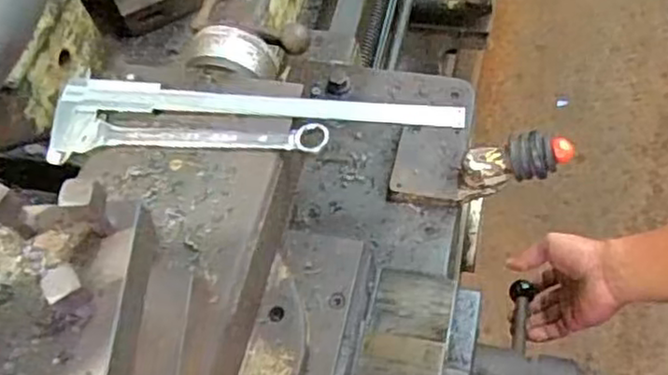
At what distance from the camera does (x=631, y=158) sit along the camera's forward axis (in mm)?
1590

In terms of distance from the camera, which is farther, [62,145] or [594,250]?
[594,250]

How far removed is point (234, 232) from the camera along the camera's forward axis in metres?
0.446

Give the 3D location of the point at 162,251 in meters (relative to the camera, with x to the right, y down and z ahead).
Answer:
(-0.106, 0.039, 0.445)

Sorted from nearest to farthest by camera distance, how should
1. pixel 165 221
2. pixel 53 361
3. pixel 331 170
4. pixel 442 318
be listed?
pixel 53 361, pixel 165 221, pixel 442 318, pixel 331 170

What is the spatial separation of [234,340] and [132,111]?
0.182 m

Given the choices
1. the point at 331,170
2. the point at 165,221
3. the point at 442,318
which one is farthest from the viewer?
the point at 331,170

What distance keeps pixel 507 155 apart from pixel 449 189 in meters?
0.055

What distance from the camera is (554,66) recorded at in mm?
1742

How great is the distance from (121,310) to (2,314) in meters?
0.051

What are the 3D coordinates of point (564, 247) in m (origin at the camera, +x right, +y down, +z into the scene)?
(0.231, 0.060, 0.676)

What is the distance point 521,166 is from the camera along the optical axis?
53.2 cm

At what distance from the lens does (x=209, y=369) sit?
40.3cm

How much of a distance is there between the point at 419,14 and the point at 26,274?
3.556 ft

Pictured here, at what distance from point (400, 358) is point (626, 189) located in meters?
1.247

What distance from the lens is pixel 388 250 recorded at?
0.556 metres

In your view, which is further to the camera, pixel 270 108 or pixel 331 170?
pixel 331 170

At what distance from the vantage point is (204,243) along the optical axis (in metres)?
0.445

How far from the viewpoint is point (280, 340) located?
46.4cm

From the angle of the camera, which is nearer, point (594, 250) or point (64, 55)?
point (64, 55)

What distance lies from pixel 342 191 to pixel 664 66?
139.4 cm

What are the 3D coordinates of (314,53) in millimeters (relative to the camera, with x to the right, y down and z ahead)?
(-17, -132, 675)

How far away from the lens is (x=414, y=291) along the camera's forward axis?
0.537m
